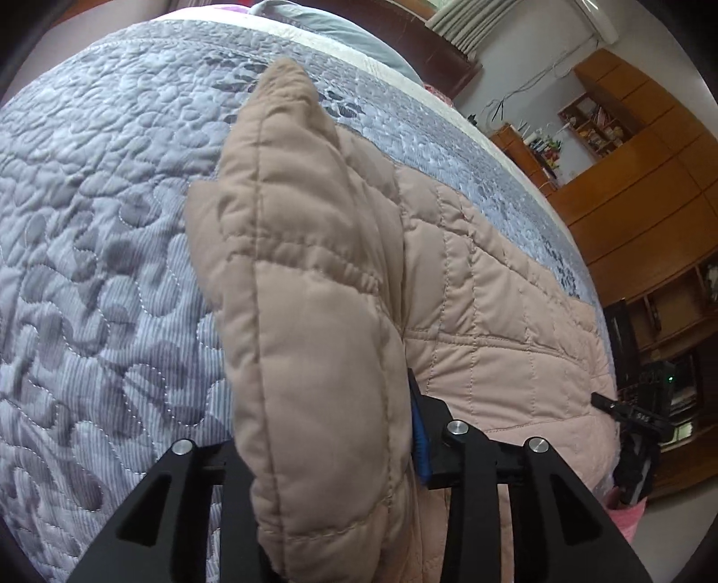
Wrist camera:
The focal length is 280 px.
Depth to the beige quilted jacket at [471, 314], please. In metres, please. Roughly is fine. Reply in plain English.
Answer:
Roughly 0.15m from the viewpoint.
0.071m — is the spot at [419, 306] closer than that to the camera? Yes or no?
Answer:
no
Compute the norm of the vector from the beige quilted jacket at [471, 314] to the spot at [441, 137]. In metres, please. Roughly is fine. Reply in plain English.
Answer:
About 0.35m.
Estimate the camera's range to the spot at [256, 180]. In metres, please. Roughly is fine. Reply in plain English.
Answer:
That's 0.07m.
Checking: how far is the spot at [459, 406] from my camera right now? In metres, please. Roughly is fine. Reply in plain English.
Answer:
Estimated at 0.13m.
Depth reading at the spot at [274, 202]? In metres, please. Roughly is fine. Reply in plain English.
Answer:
I'd say 0.07m.
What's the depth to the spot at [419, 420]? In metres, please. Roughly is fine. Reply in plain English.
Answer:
The camera is 0.08m from the spot at [419, 420].
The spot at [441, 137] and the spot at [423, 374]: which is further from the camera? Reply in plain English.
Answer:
The spot at [441, 137], it's more distant.
